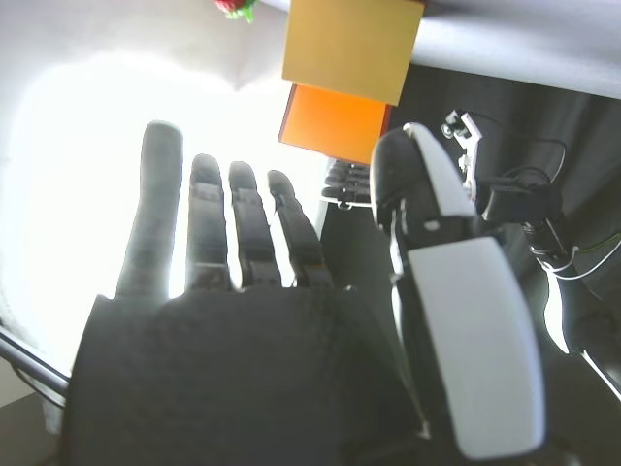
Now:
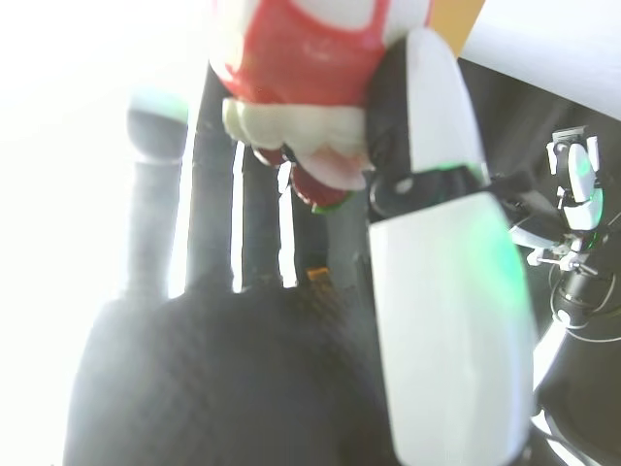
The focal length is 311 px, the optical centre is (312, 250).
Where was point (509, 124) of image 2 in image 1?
[538, 122]
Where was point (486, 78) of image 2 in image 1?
[508, 86]
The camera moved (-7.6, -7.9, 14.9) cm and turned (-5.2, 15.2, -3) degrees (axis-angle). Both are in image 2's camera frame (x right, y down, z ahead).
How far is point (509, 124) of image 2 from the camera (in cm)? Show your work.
In image 1: (538, 122)
Lens distortion: too large to triangulate
Depth ~ 66.2 cm
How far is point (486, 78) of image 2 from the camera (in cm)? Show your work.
In image 1: (508, 86)
Lens distortion: too large to triangulate
Depth ~ 64.5 cm
